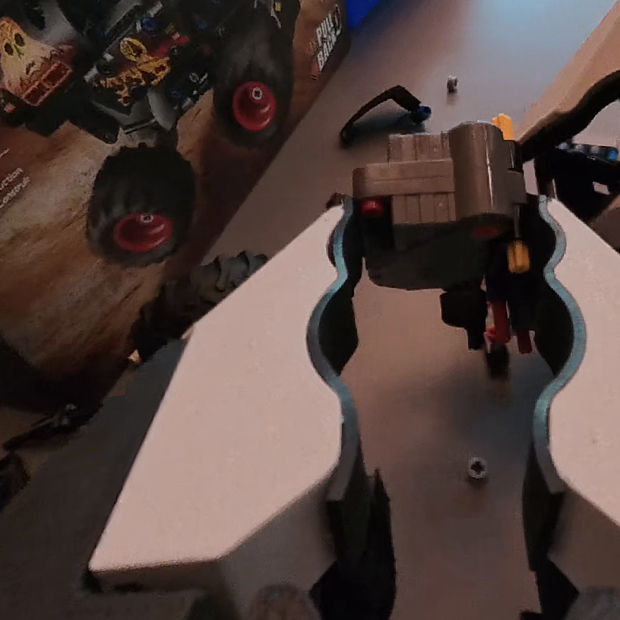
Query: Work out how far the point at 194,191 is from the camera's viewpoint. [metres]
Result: 0.270 meters
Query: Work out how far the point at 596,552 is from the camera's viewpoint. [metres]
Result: 0.063 meters
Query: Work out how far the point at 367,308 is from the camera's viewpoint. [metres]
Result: 0.255 meters
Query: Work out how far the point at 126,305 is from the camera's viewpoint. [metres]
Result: 0.254 meters
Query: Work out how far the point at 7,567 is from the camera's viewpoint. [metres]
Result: 0.073 meters
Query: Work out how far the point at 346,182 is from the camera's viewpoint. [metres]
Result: 0.301 meters
